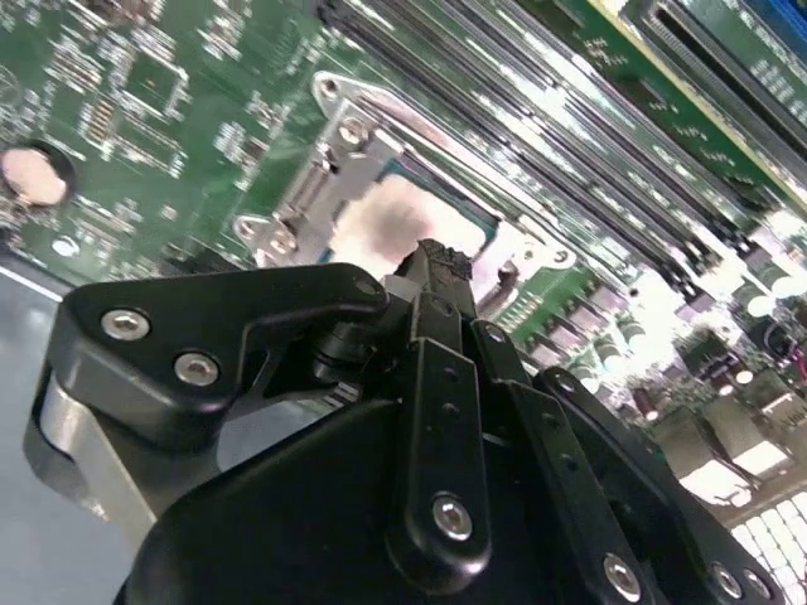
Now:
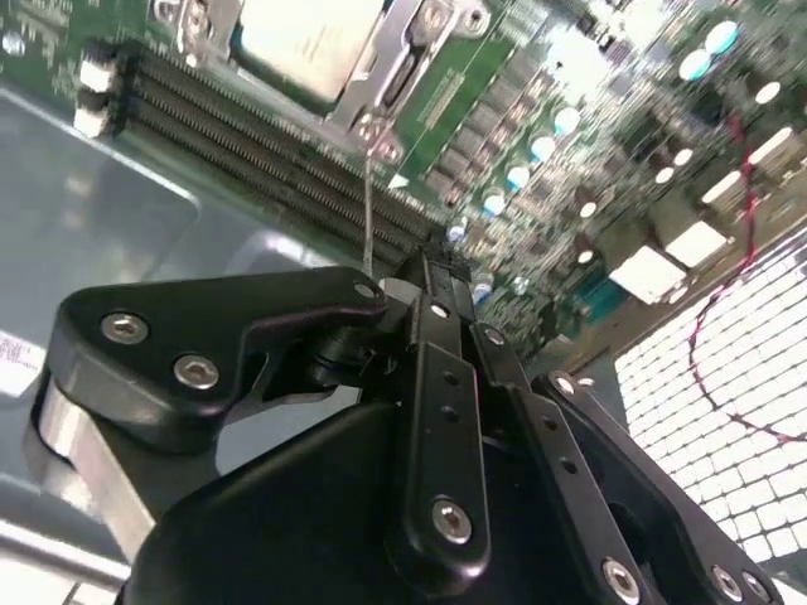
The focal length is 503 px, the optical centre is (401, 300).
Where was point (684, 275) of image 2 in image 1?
[746, 482]
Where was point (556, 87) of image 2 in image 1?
[628, 310]
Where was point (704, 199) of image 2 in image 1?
[761, 411]
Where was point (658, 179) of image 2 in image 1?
[719, 393]
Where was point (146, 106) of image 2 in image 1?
hidden
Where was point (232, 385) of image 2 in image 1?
on the gripper
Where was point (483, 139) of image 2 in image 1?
[554, 349]
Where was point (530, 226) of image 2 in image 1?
hidden
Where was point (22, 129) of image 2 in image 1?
hidden
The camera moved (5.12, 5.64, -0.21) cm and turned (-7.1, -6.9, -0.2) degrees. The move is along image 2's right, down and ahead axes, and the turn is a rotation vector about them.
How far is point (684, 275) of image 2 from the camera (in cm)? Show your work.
Match in image 1: (746, 482)
Lens distortion: small
Corrected for the turn = (746, 482) rotated by (7.1, 6.9, 0.2) degrees = (827, 429)
Shift in y = 429 - 275 = 154 px
Pixels from centre = 429 - 300 = 129 px
Depth = (focal length × move down - pixels from centre × move ahead) / shift = (503 × 5.64 - 129 × (-0.21)) / 154 = (2836.92 - (-27.09)) / 154 = 2864.01 / 154 = 18.6 cm
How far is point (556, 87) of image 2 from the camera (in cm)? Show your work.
Match in image 1: (628, 310)
Lens distortion: small
Corrected for the turn = (628, 310) rotated by (7.1, 6.9, 0.2) degrees = (707, 247)
Shift in y = 247 - 87 = 160 px
Pixels from centre = 247 - 300 = -53 px
Depth = (focal length × move down - pixels from centre × move ahead) / shift = (503 × 5.64 - (-53) × (-0.21)) / 160 = (2836.92 - 11.13) / 160 = 2825.79 / 160 = 17.7 cm
